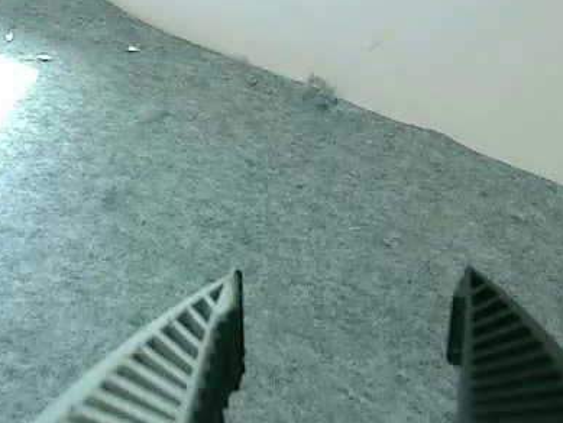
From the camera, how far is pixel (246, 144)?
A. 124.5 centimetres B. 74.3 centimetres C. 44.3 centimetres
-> C
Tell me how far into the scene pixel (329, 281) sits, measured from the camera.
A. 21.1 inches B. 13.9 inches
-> B
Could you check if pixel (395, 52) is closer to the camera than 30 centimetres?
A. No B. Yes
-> A
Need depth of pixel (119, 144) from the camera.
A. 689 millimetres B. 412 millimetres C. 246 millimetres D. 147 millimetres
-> B
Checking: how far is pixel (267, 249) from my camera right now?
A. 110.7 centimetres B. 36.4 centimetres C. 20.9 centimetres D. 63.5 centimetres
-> B
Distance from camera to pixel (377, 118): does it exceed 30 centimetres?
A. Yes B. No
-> A
